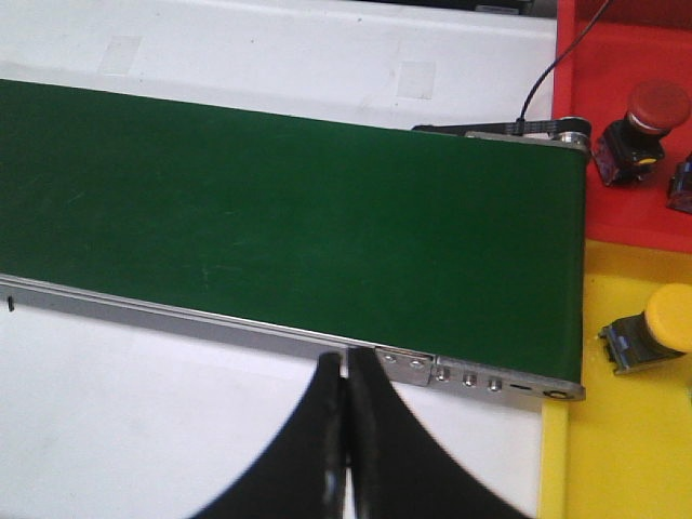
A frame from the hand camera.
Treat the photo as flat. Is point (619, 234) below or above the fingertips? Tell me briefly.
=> In the photo, point (619, 234) is above the fingertips.
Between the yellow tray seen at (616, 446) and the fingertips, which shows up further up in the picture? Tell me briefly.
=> In the picture, the fingertips appear further up.
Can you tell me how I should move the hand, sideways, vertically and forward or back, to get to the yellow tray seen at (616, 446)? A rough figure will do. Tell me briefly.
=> 0.16 metres right, 0.16 metres down and 0.17 metres forward.
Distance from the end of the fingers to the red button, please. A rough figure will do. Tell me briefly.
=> 0.33 metres, roughly.
